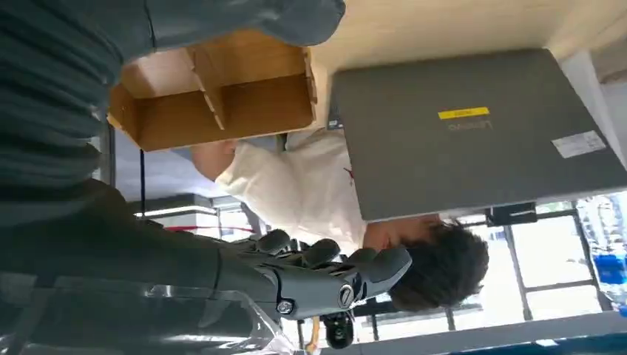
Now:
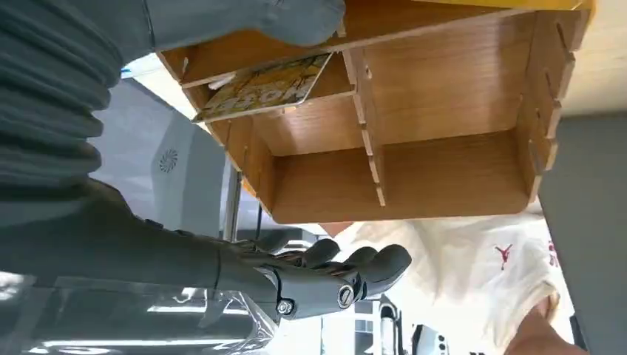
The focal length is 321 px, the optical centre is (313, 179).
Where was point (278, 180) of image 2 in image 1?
[141, 118]
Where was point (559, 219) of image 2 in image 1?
[351, 134]
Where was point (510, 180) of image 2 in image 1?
[302, 106]
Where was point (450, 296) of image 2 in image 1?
[313, 212]
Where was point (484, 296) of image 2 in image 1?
[338, 208]
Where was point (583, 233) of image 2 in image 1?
[363, 142]
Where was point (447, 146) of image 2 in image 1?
[264, 85]
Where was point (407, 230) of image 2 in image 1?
[277, 164]
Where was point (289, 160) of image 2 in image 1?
[147, 103]
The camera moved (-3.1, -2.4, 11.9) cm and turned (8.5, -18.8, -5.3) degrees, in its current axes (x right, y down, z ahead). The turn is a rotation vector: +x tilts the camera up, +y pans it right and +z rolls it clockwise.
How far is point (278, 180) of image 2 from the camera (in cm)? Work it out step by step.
Match in image 1: (141, 118)
Lens distortion: small
Corrected for the turn = (141, 118) rotated by (-8.5, 18.8, 5.3) degrees = (265, 161)
Parallax in y = 161 - 180 = -19 px
Pixels from centre = 161 - 179 = -18 px
Depth = (focal length * move down - pixels from centre * move ahead) / parallax = (321 * (-2.4) - (-18) * 11.9) / (-19) = (-770.4 - (-214.2)) / (-19) = -556.2 / (-19) = 29.3 cm
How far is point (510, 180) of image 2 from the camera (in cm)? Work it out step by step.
Match in image 1: (302, 106)
Lens distortion: small
Corrected for the turn = (302, 106) rotated by (-8.5, 18.8, 5.3) degrees = (414, 157)
Parallax in x = 414 - 510 = -96 px
Pixels from centre = 414 - 313 = 101 px
Depth = (focal length * move right - pixels from centre * move ahead) / parallax = (321 * (-3.1) - 101 * 11.9) / (-96) = (-995.1 - 1201.9) / (-96) = -2197 / (-96) = 22.9 cm
